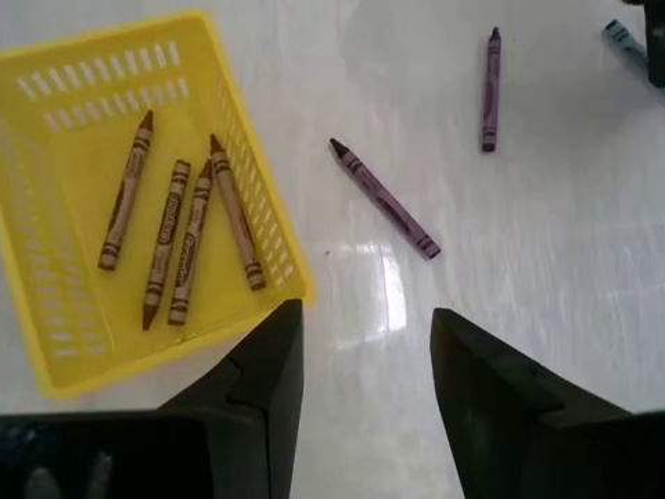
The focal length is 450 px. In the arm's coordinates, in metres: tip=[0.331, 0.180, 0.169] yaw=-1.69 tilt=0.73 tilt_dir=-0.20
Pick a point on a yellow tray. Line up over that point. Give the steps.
Yellow tray: at (18, 83)
Going straight down, the gripper lands at: (326, 384)
Gap right in the picture ≈ -0.153 m
Gap up in the picture ≈ 0.129 m
Picture right, in the arm's axes = (cos(yaw), sin(yaw)) = (cos(-1.69), sin(-1.69)) = (-0.119, -0.993)
Picture up, in the arm's axes = (-sin(yaw), cos(yaw)) = (0.993, -0.119)
Move = gap right × picture right + gap up × picture up = -0.153 × (-0.119, -0.993) + 0.129 × (0.993, -0.119) = (0.146, 0.137) m
Target = tip + move = (0.331, 0.180) + (0.146, 0.137) = (0.477, 0.317) m
Length of the move = √(0.146² + 0.137²) = 0.200 m
Lined up to begin with (within 0.02 m)? 0.200 ≥ 0.02, so no
